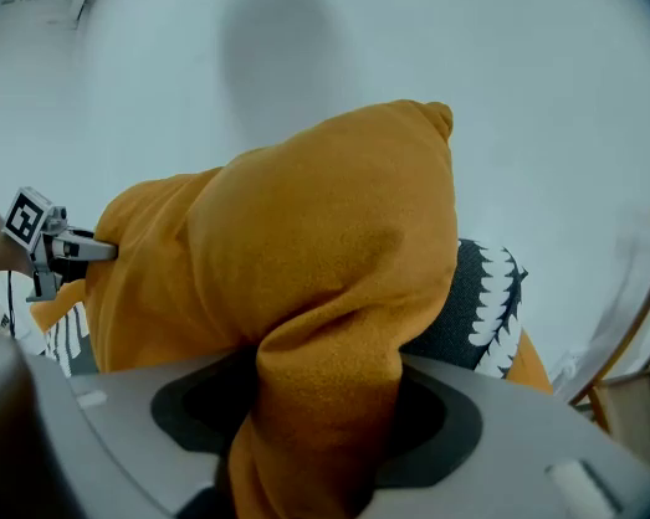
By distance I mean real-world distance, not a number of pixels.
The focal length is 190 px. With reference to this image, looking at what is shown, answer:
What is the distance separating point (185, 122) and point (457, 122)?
467 millimetres

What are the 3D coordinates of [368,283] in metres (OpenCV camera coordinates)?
(0.015, 0.008, 0.064)

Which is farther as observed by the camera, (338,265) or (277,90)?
(277,90)

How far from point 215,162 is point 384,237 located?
14.42 inches

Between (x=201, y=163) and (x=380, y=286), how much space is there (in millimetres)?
411

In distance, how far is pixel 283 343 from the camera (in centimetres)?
6.6

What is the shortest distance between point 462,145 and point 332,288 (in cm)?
23.8

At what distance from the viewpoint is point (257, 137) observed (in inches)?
9.84

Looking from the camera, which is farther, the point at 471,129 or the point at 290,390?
the point at 471,129

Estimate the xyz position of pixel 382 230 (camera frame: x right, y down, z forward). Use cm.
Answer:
(2.0, -1.0, 6.5)

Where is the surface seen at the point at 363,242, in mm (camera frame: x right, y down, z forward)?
(14, -6, 65)

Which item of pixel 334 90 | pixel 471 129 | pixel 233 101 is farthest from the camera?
pixel 233 101

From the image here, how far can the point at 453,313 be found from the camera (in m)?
0.191

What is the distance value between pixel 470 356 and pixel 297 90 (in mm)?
408

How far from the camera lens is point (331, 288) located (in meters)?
0.067

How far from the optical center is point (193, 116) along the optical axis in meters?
0.262

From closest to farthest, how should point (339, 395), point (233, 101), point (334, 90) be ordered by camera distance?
point (339, 395) → point (334, 90) → point (233, 101)

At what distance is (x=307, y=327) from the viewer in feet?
0.214

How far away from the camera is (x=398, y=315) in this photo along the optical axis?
6.5 cm

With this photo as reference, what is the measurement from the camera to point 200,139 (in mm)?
282

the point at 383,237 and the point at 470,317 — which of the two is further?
the point at 470,317

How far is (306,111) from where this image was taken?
8.34 inches

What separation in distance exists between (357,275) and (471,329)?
21.4 cm
